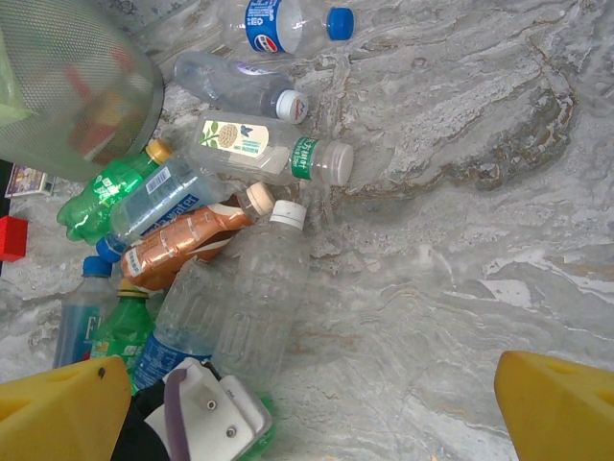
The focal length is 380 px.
### Horizontally in the frame, is the green soda bottle seen at (86, 213) to the right or left of the hand? Return JSON.
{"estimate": "left"}

### Considering the location of the green soda bottle seen at (86, 213), what displacement along the camera's left/right, up/down and forward/back would the brown bottle seen at (199, 234) need to reach it? Use centimeters. Positive means right and up and forward. Return JSON.
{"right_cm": -15.4, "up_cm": 2.4, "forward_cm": 7.2}

